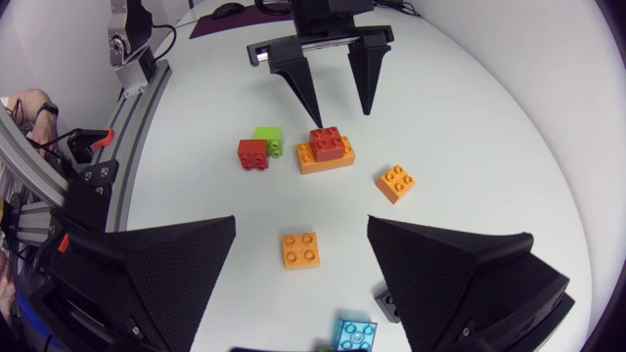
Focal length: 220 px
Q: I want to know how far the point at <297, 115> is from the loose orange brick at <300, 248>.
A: Taking depth into account, the point at <297, 115> and the loose orange brick at <300, 248> are 19.0 cm apart.
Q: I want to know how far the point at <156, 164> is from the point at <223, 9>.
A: Taking depth into account, the point at <156, 164> and the point at <223, 9> are 62.1 cm apart.
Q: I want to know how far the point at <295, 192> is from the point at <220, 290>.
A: Taking depth into account, the point at <295, 192> and the point at <220, 290> are 13.3 cm apart.
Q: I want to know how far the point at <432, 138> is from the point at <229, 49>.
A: Taking depth into account, the point at <432, 138> and the point at <229, 49> are 45.7 cm apart.
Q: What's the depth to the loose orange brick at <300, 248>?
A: The distance between the lens and the loose orange brick at <300, 248> is 18.9 cm.
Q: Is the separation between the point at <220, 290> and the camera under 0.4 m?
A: yes
